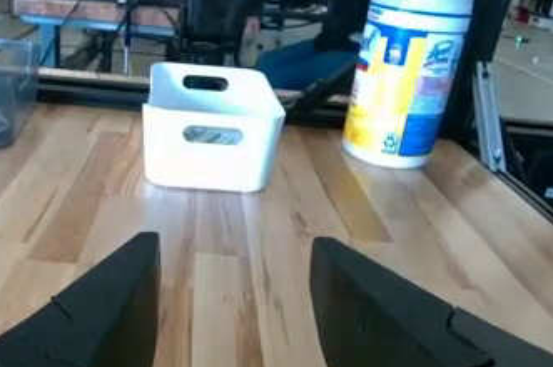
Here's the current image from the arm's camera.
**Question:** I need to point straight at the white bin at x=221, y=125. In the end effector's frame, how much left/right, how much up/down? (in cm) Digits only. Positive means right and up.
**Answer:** (1.1, -8.0)

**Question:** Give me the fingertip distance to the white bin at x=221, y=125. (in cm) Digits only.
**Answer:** 40.7

